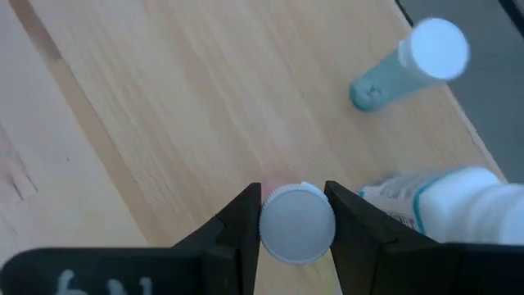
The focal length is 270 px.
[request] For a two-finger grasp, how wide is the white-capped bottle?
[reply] roughly 2.6 cm
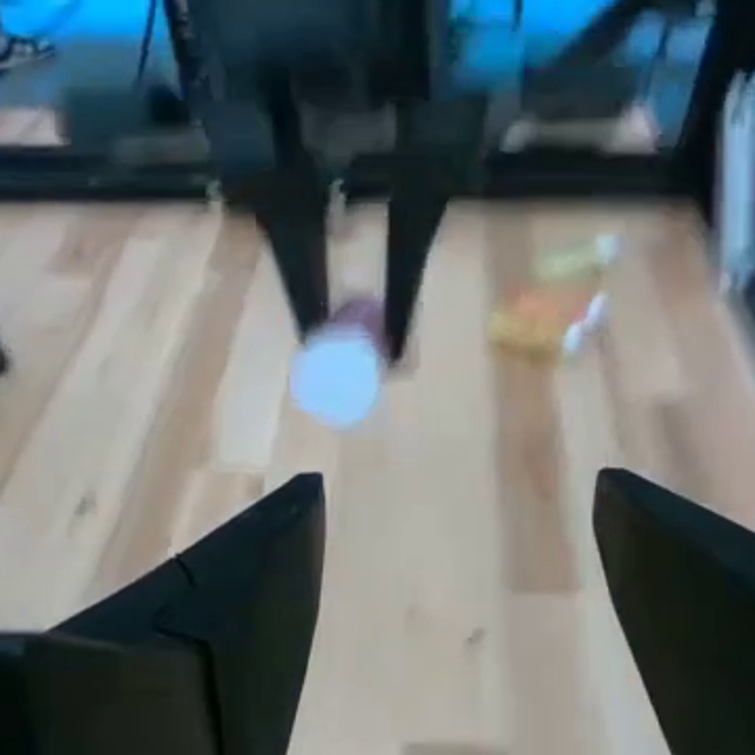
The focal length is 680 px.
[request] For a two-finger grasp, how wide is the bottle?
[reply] roughly 2.7 cm
